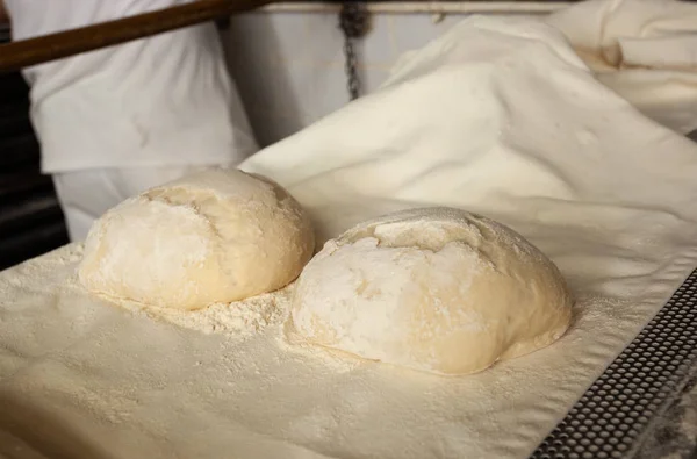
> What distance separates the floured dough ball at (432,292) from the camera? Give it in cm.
Around 97 cm.
